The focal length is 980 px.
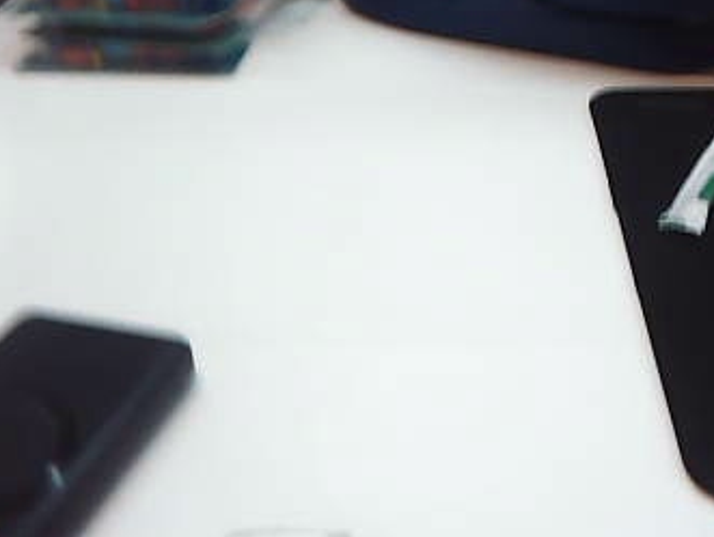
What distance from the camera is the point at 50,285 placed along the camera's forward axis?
40.4 cm

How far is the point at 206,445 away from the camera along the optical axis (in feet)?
1.065

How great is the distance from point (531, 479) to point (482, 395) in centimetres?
4.0

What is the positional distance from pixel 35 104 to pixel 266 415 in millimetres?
290

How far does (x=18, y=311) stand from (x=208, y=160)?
0.420 feet

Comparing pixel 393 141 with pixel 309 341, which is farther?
pixel 393 141

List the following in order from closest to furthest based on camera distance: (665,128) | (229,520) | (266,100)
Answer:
(229,520)
(665,128)
(266,100)

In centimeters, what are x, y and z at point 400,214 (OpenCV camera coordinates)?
(1.9, -2.4, 43.3)

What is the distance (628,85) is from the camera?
52.6 centimetres

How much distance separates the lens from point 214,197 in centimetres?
45.5

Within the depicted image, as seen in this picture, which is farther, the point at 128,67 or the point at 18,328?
the point at 128,67

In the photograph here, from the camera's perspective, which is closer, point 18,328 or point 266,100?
point 18,328

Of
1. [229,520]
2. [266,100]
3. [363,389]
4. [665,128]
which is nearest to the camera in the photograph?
[229,520]

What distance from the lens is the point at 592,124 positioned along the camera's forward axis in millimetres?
492

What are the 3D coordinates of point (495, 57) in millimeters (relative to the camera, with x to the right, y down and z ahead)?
(81, -125, 570)

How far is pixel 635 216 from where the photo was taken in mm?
413

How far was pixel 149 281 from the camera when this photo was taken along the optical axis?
40.2 cm

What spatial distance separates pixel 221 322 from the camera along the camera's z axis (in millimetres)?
377

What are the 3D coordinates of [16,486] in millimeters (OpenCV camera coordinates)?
(-95, 60, 289)

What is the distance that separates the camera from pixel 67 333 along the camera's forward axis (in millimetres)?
350

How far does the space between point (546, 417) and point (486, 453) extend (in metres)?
0.026

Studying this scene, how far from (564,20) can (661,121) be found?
0.101m

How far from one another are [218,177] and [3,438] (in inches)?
7.55
